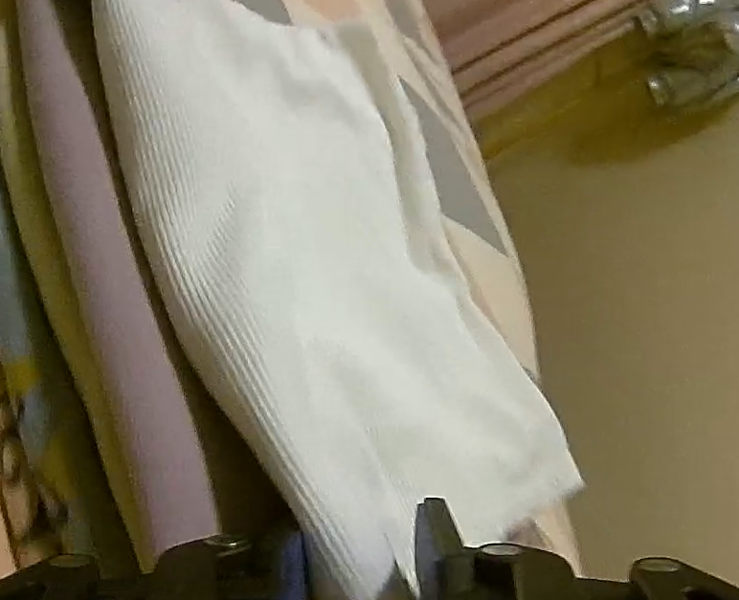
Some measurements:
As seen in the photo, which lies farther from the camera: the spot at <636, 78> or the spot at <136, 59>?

the spot at <636, 78>

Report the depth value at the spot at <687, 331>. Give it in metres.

1.376 metres

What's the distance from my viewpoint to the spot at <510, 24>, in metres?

1.969 metres

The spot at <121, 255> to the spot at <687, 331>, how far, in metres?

1.419 metres

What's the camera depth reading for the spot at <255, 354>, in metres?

0.143 metres

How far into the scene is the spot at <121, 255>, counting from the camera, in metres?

0.149 metres

